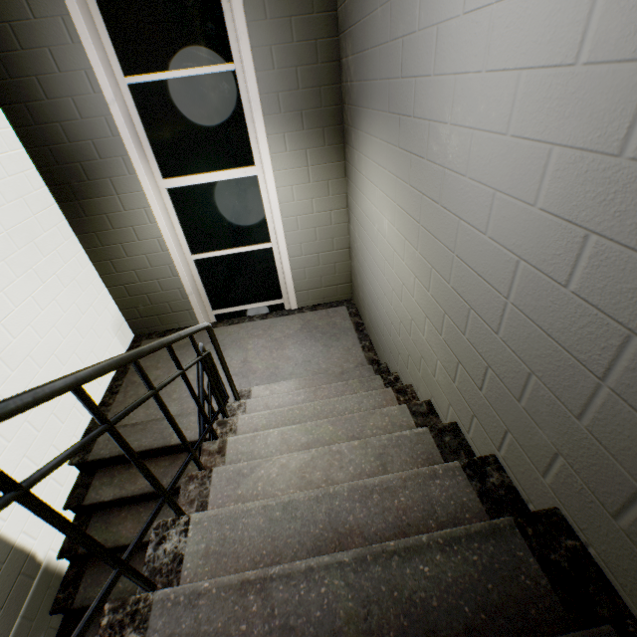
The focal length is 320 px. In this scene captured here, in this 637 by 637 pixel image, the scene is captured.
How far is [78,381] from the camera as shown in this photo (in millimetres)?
934

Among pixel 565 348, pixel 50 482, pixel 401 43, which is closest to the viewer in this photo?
pixel 565 348

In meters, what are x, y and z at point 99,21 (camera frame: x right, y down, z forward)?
(-1.83, -2.48, 2.65)

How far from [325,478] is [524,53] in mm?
1776

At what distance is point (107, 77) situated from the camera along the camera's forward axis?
2752 millimetres

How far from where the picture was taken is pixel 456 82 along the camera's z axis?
123 cm

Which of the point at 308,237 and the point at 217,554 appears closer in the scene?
the point at 217,554

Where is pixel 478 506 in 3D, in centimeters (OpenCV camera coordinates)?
(63, 74, 126)

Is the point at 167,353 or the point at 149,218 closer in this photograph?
the point at 149,218

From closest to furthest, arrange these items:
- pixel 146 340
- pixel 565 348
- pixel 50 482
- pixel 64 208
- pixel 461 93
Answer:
1. pixel 565 348
2. pixel 461 93
3. pixel 50 482
4. pixel 64 208
5. pixel 146 340

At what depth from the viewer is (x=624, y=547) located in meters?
0.85

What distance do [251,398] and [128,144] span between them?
2655mm

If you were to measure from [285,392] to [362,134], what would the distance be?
7.34 ft

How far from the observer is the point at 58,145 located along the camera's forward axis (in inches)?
117

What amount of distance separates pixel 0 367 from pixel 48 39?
8.61 feet

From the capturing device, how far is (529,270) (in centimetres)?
102

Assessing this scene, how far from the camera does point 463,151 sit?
1261mm

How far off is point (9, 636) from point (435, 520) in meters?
2.95

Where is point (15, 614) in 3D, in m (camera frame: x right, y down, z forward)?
(-2.06, 2.01, 2.17)

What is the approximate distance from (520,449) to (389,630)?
765 millimetres

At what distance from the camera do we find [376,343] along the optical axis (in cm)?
342

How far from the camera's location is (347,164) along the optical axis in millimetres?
3318
